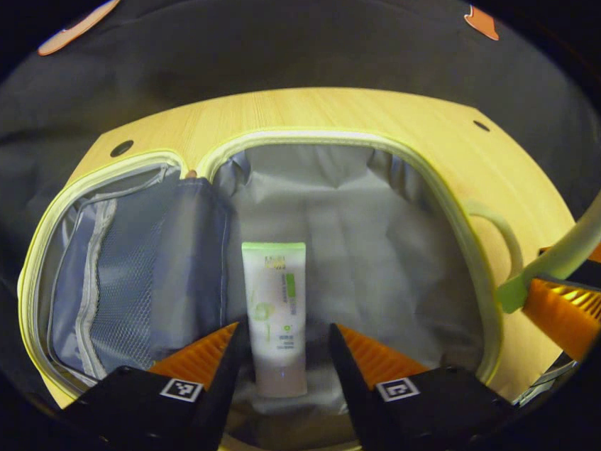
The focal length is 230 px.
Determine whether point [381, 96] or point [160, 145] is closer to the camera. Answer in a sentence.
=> Point [160, 145] is nearer.
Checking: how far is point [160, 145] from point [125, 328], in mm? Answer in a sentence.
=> I get 347 millimetres.
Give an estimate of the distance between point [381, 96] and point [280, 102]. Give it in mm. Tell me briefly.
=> Approximately 237 millimetres.
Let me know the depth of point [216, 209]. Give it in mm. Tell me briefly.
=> Roughly 182 millimetres.
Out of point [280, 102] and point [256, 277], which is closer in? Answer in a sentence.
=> It looks like point [256, 277] is nearer.
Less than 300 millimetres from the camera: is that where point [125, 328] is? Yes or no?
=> Yes.
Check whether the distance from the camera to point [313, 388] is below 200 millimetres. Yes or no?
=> Yes.
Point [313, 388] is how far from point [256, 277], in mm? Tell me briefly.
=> Close to 110 millimetres.
